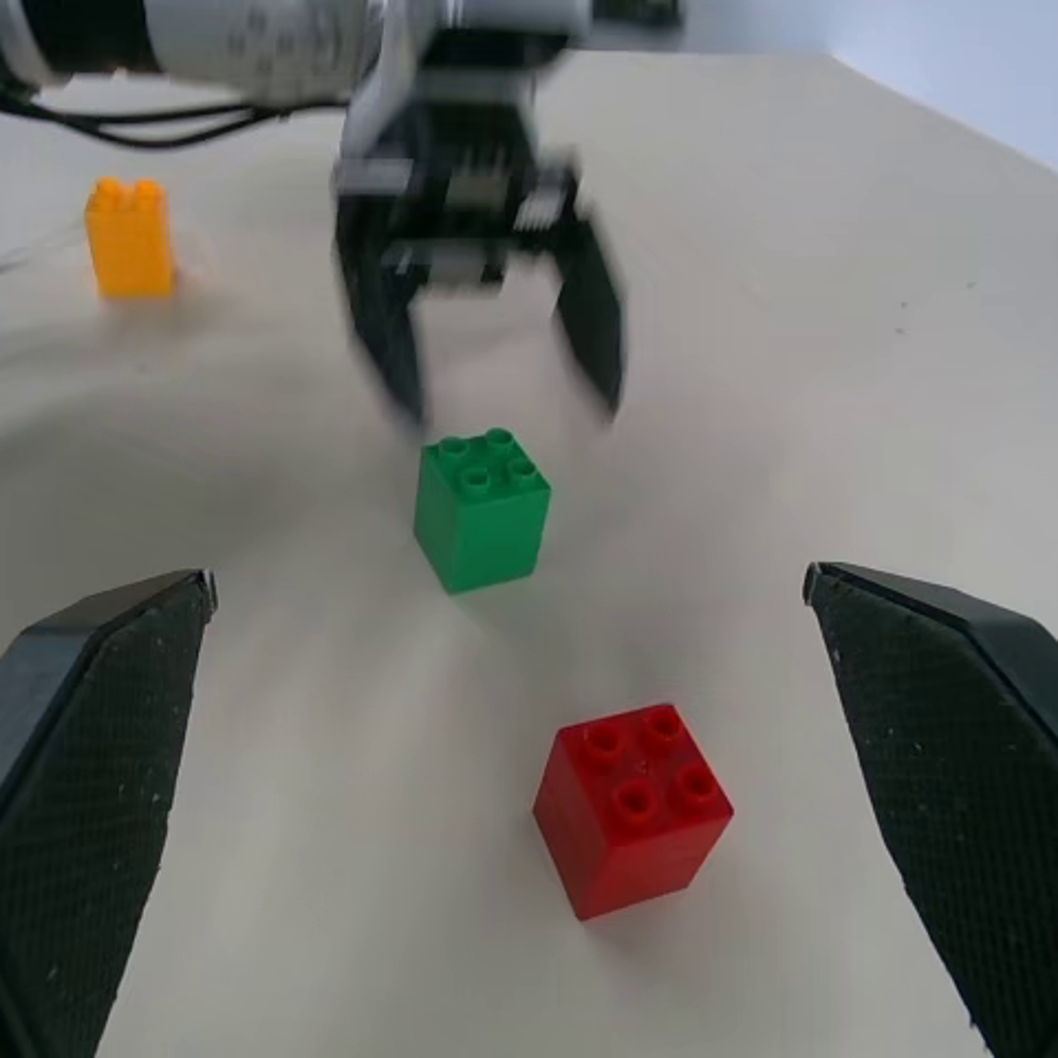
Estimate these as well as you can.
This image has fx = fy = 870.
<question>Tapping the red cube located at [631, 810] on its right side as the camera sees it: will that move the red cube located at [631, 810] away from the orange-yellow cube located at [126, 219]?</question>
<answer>No.</answer>
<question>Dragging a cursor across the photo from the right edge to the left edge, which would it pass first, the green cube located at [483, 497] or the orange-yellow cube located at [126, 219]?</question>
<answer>The green cube.</answer>
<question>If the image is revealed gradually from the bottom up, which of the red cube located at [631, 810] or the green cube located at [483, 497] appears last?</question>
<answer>The green cube.</answer>
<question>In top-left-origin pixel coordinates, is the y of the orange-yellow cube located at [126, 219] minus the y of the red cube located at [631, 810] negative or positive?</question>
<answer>Negative.</answer>
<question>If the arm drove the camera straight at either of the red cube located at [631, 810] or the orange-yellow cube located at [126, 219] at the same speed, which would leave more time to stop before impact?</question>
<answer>The orange-yellow cube.</answer>
